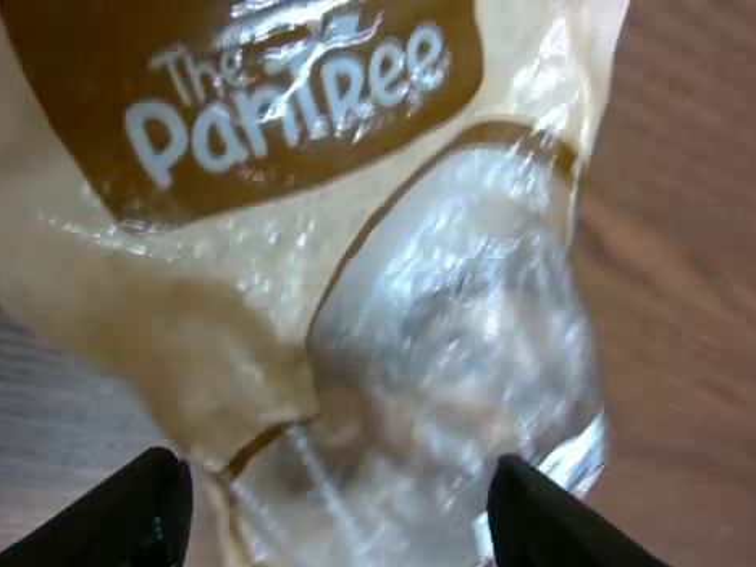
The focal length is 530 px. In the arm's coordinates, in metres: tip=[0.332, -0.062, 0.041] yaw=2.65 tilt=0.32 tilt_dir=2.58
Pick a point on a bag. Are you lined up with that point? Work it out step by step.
Bag: at (244, 186)
Spot straight below the gripper: (273, 341)
Error right in the picture: about -0.004 m
Error up in the picture: about 0.041 m
Picture right, in the arm's axes = (cos(yaw), sin(yaw)) = (cos(2.65), sin(2.65)) = (-0.882, 0.472)
Picture up, in the arm's axes = (-sin(yaw), cos(yaw)) = (-0.472, -0.882)
Move = error right * picture right + error up * picture up = -0.004 * (-0.882, 0.472) + 0.041 * (-0.472, -0.882) = (-0.016, -0.038) m
New position = tip + move = (0.332, -0.062) + (-0.016, -0.038) = (0.316, -0.100) m
Distance to move = sqrt((-0.016)^2 + (-0.038)^2) = 0.041 m
Lined up (within 0.02 m)? 0.041 >= 0.02, so no
